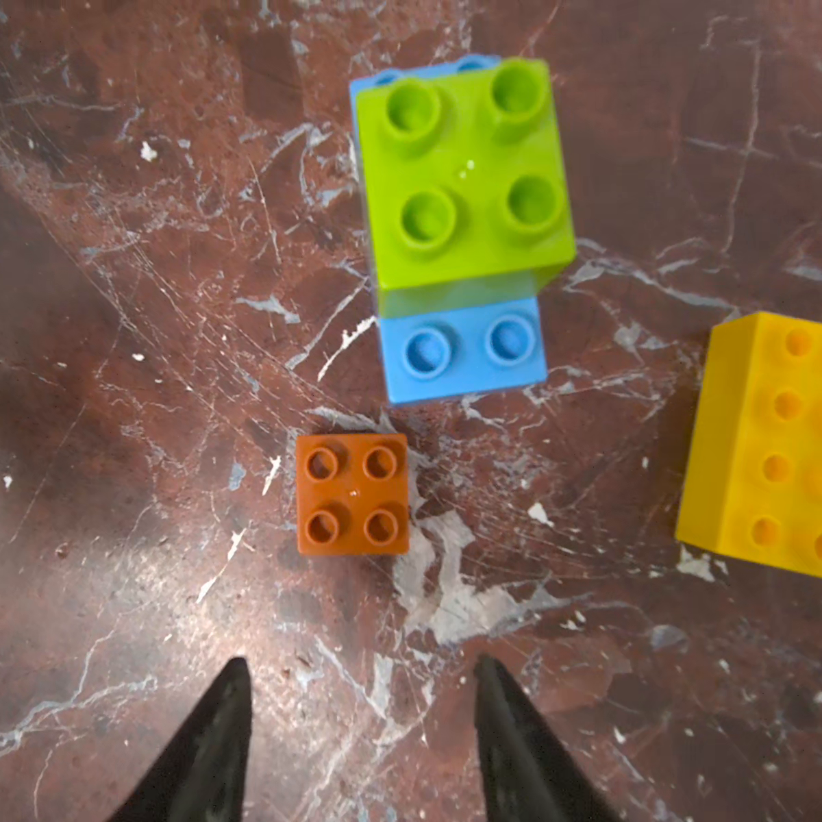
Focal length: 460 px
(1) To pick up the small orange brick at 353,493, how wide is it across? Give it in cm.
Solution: around 3.2 centimeters
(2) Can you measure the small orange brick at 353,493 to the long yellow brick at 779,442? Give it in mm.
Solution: around 117 millimeters
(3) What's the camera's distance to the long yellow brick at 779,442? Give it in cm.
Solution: around 12.5 centimeters
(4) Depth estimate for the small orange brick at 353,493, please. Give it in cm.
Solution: around 13.0 centimeters
